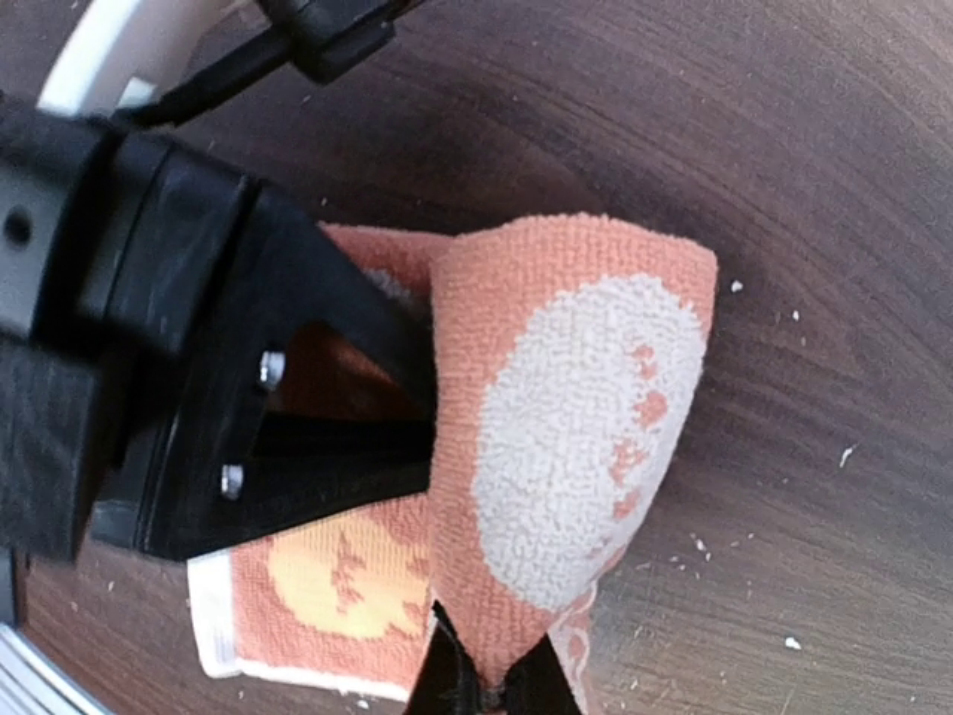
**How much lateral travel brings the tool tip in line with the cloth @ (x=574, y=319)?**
1.1 centimetres to the right

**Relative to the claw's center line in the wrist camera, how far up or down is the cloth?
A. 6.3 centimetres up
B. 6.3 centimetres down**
A

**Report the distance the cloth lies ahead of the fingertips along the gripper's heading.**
0.5 centimetres

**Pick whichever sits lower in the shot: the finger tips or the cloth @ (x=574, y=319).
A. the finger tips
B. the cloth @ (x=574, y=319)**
A

